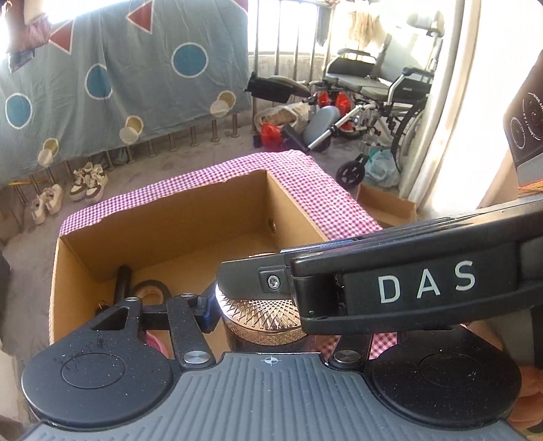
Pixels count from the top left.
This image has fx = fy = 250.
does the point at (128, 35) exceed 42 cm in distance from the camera yes
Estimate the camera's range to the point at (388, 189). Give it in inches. 50.2 in
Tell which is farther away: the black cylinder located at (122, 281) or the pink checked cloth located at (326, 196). the pink checked cloth
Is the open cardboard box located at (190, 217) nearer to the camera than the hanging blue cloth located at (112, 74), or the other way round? the open cardboard box
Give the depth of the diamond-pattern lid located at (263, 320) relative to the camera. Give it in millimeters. 103 mm
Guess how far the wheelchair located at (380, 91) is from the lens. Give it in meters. 1.003 m
